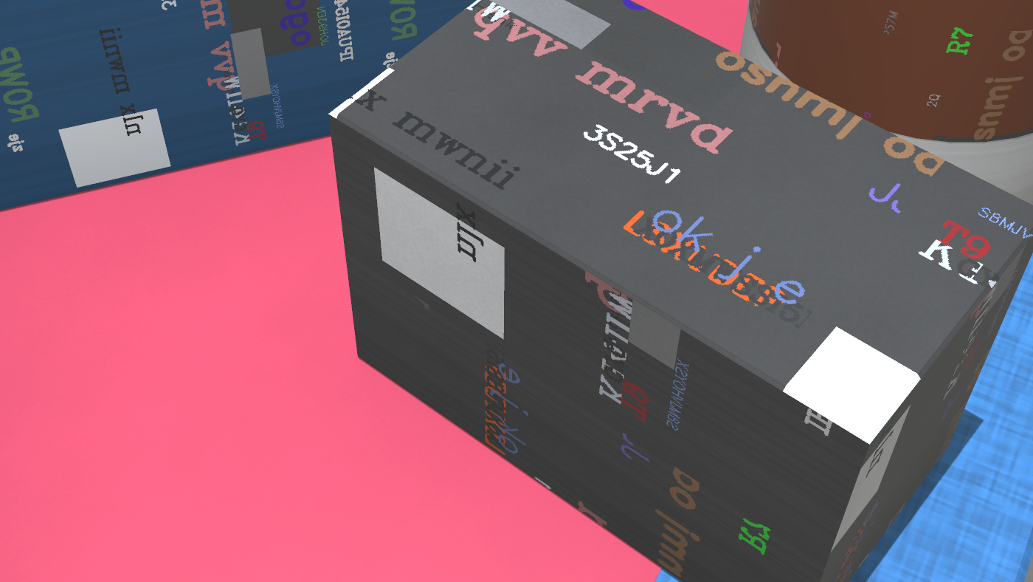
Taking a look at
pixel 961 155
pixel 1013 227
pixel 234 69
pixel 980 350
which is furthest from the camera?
pixel 234 69

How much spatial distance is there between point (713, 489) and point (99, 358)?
0.495ft

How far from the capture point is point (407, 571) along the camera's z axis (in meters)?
0.300

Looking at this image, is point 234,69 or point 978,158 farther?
point 234,69

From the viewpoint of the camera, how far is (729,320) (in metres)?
0.244

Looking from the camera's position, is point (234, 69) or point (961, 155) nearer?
point (961, 155)

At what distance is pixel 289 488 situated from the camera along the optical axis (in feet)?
1.027

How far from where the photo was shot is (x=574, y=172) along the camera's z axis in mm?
266

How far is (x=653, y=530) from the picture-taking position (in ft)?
0.963

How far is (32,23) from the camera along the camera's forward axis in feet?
1.067

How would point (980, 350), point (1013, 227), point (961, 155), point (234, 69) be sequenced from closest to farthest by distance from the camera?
point (1013, 227)
point (980, 350)
point (961, 155)
point (234, 69)

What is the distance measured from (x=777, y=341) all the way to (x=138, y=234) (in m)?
0.183

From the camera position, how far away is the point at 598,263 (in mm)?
251

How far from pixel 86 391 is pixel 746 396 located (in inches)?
6.36

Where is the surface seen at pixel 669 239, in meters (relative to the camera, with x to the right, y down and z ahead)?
(0.027, -0.009, 0.255)

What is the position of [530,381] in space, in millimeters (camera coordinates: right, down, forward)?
(3, 18, 289)

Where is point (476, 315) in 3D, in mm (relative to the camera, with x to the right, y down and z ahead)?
(-8, 5, 287)

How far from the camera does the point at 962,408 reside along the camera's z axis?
1.002ft

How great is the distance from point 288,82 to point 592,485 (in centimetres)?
13.5

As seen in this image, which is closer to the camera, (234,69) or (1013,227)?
(1013,227)

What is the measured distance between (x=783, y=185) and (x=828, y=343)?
37 millimetres

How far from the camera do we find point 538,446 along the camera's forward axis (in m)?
0.304

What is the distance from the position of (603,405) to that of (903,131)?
0.105 m
